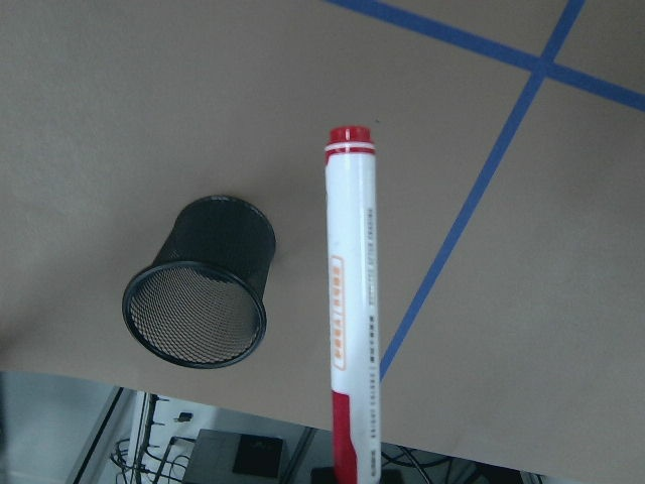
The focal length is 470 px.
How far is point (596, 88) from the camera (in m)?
0.320
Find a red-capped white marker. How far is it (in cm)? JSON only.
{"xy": [350, 171], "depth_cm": 12.6}
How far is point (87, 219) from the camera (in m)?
0.380
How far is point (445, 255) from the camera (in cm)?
39.3
